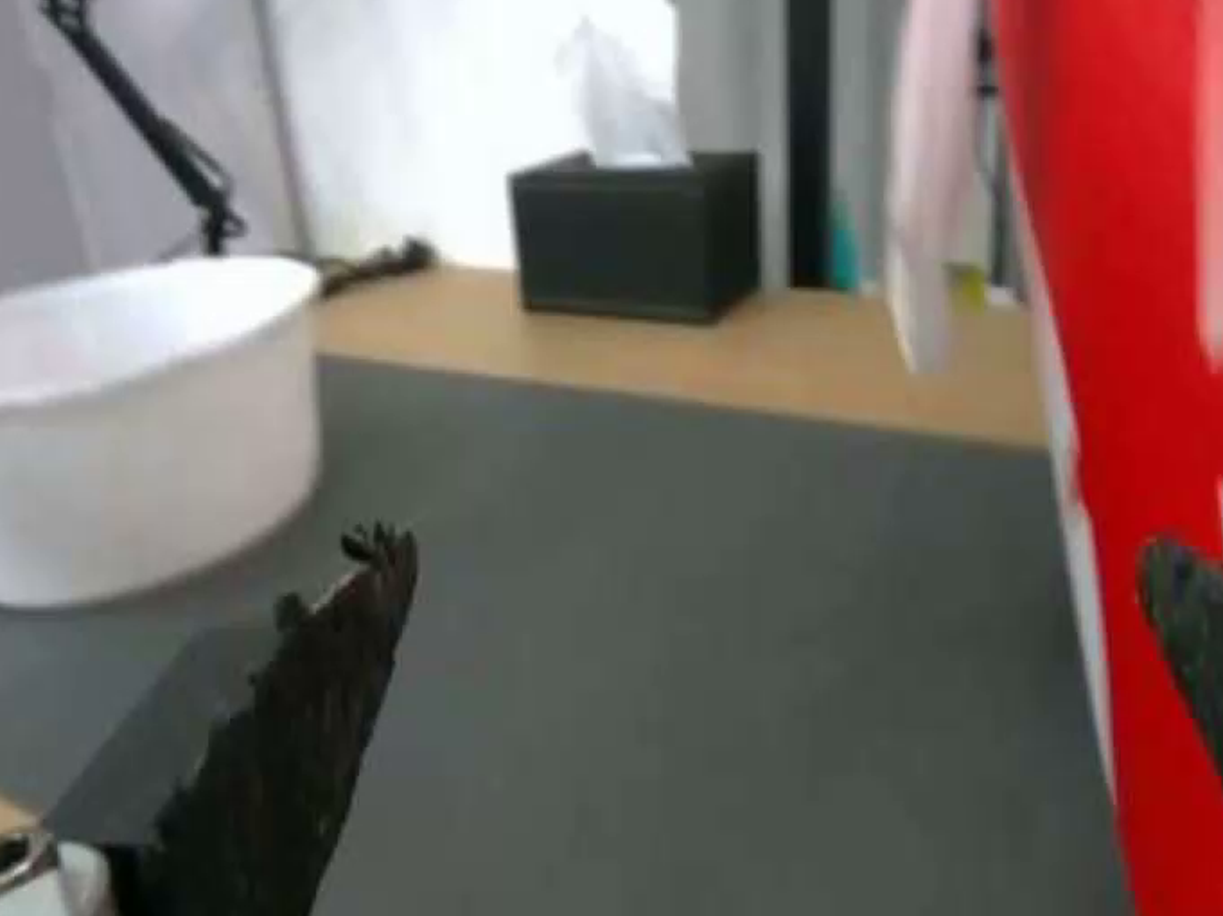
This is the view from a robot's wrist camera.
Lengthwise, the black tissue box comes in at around 0.23 m.
